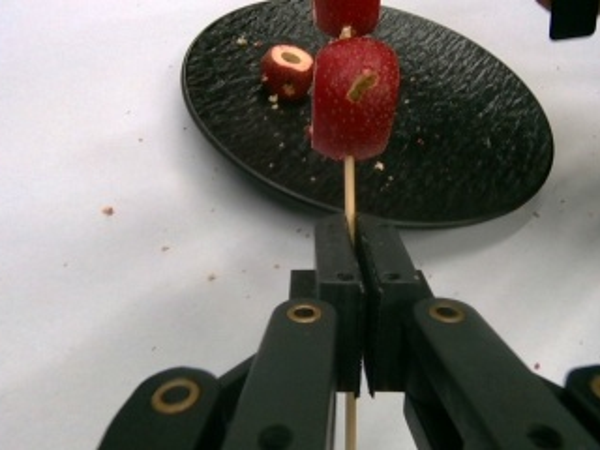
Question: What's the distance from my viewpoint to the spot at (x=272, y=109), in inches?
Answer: It's about 8.7 inches away.

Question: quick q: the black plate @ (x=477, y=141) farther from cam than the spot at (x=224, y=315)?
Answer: yes

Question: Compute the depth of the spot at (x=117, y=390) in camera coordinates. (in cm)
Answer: The spot at (x=117, y=390) sits about 13.5 centimetres away.

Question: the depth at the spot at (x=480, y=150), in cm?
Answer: About 22.0 centimetres.

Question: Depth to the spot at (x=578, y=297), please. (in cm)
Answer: About 18.2 centimetres.

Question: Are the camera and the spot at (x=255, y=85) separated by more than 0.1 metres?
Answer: yes

